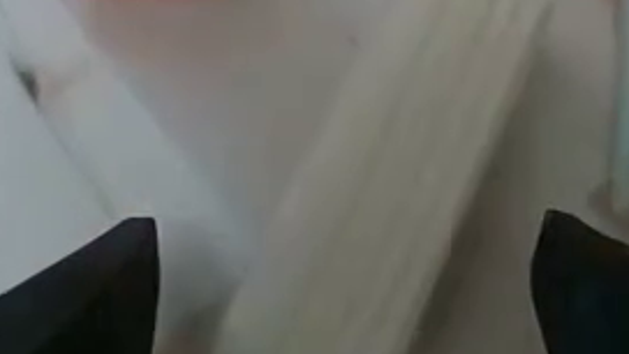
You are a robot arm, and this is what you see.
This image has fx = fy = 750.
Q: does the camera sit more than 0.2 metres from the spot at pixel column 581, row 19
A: no
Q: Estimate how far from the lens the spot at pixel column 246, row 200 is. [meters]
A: 0.125 metres
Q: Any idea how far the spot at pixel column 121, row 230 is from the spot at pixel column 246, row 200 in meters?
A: 0.029 metres
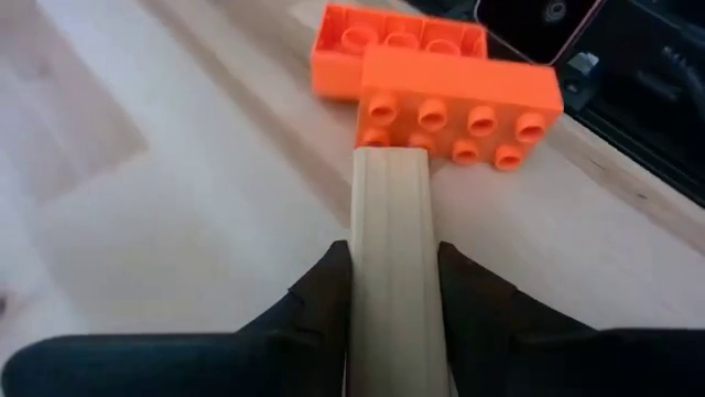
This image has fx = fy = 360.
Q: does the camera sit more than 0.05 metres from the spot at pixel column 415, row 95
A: yes
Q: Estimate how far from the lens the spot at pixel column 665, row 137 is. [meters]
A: 0.145 metres
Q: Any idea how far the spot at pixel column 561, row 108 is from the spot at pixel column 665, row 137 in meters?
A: 0.079 metres
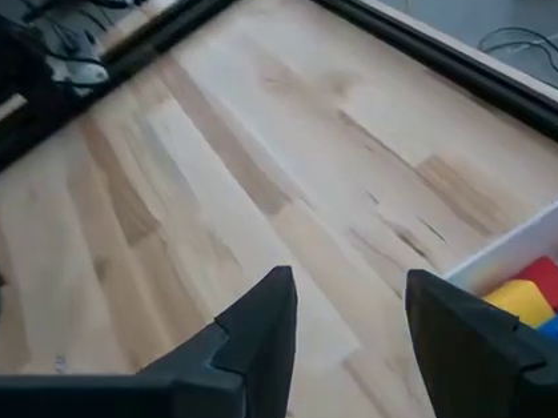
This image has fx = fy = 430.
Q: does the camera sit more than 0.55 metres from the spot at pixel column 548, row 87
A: no
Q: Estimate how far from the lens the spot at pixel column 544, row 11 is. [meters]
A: 1.547 metres
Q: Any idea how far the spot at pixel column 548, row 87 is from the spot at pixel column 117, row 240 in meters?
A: 0.445 metres
